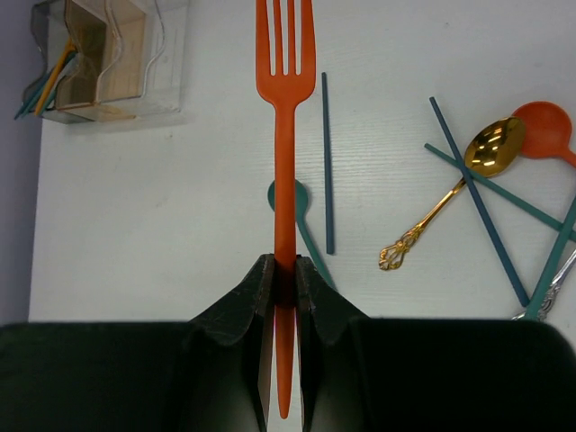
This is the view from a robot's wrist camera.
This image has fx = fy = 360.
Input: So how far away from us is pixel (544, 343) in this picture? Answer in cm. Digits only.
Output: 3.2
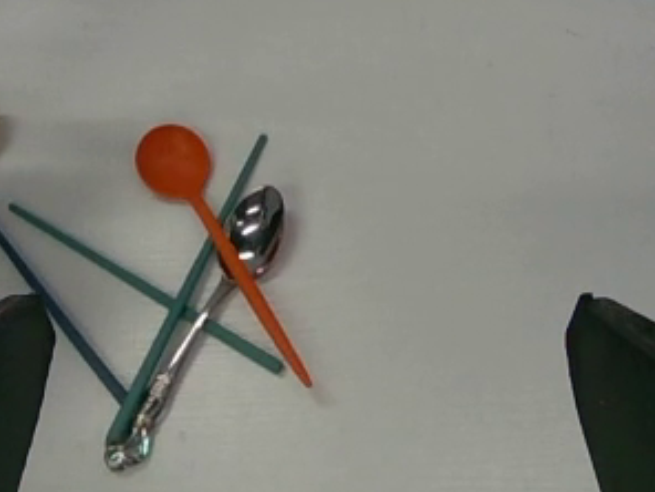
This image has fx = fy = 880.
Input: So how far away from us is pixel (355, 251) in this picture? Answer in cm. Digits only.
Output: 47.5
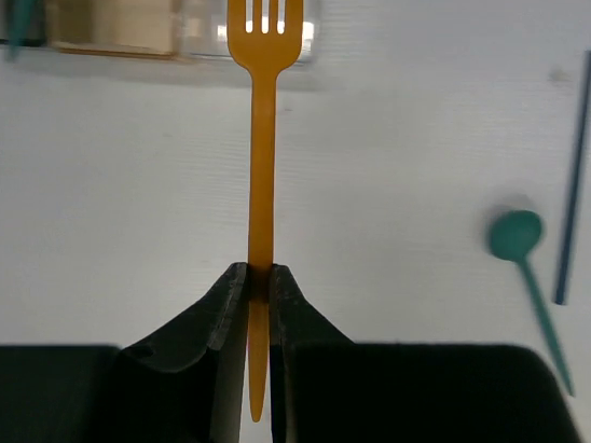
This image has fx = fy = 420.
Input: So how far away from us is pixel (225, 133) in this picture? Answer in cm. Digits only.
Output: 32.1
